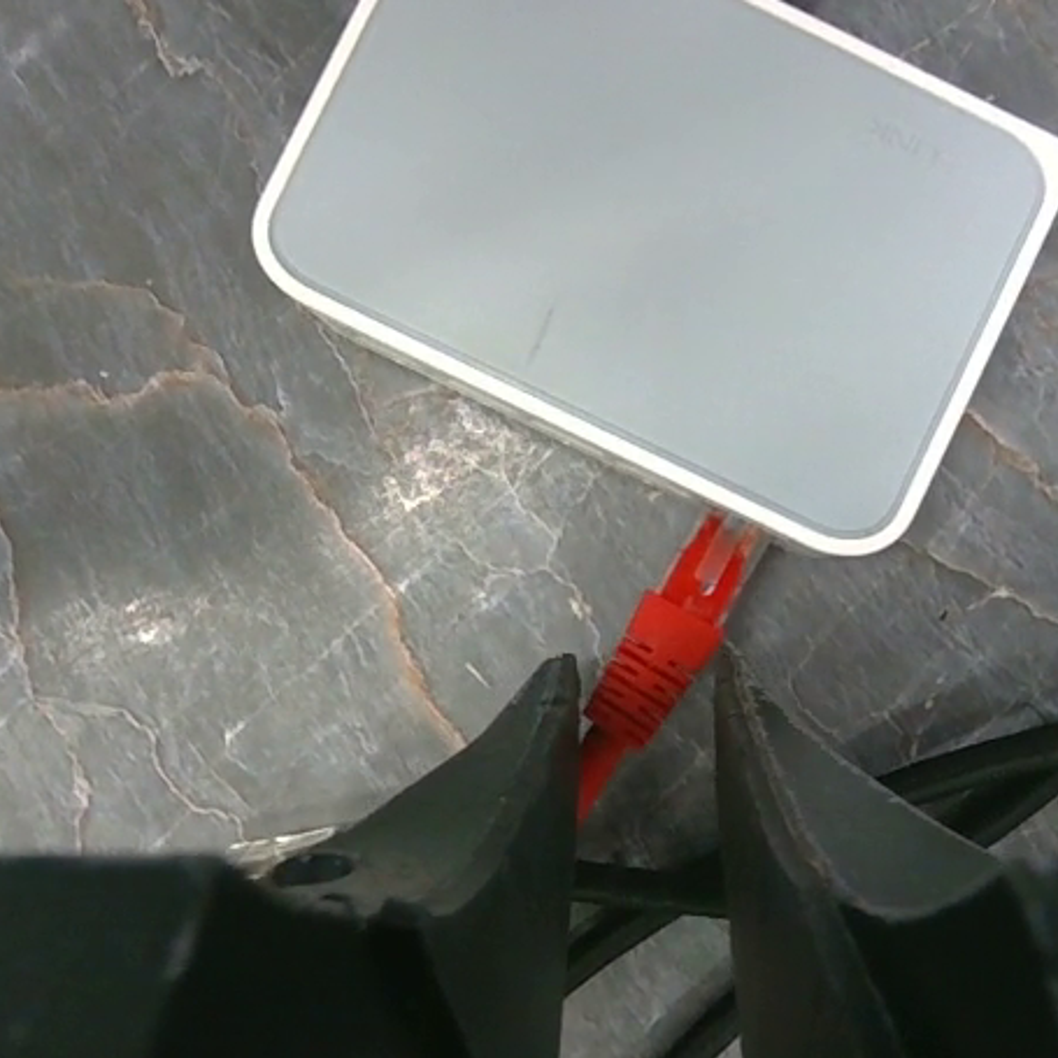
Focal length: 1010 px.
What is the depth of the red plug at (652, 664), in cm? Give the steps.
Physical size ≈ 1.2 cm
Endpoints: (619, 646), (688, 684)
Size in pixels = √((688 - 619)² + (684 - 646)²) = 79 px
Depth = focal length × physical size / size in pixels = 1010 × 1.2 / 79 = 15.3 cm
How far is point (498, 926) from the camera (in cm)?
6.8
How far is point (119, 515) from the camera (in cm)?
16.2
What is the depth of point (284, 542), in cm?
16.3
